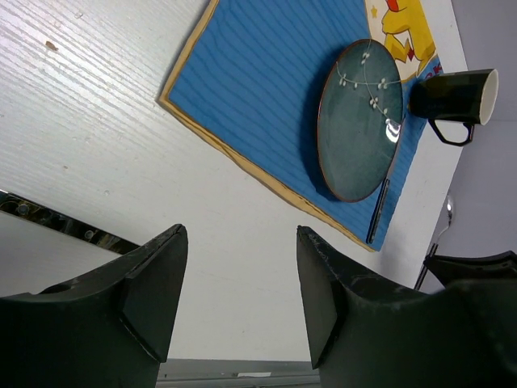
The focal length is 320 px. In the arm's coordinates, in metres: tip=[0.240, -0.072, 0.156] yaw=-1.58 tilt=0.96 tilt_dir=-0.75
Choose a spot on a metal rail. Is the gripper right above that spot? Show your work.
Metal rail: pixel (48, 218)
Where the gripper would land: (119, 187)
Offset right in the image ≈ -0.052 m
Offset up in the image ≈ -0.013 m
Image right, in the arm's axes = (cos(yaw), sin(yaw)) = (cos(-1.58), sin(-1.58)) = (-0.009, -1.000)
Image up, in the arm's axes = (-sin(yaw), cos(yaw)) = (1.000, -0.009)
Move = offset right × image right + offset up × image up = -0.052 × (-0.009, -1.000) + (-0.013) × (1.000, -0.009) = (-0.013, 0.052) m
Goal = tip + move = (0.240, -0.072) + (-0.013, 0.052) = (0.227, -0.020) m
Distance to move = √((-0.013)² + 0.052²) = 0.054 m
Lined up (within 0.02 m)? 0.054 ≥ 0.02, so no
